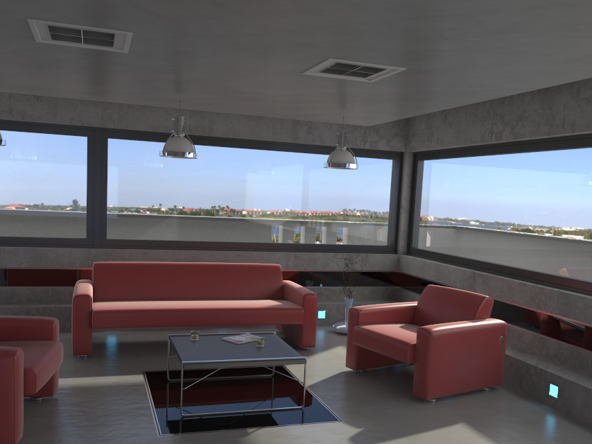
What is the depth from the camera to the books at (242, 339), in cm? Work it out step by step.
Edges: (226, 341), (256, 335)
Actual size across the view ~ 28.4 cm
Apparent size = sqrt((256 - 226)**2 + (341 - 335)**2) = 31 px
Focal length ~ 610 px
Distance from the camera = focal length * actual size / apparent size = 610 * 28.4 / 31 = 558.8 cm
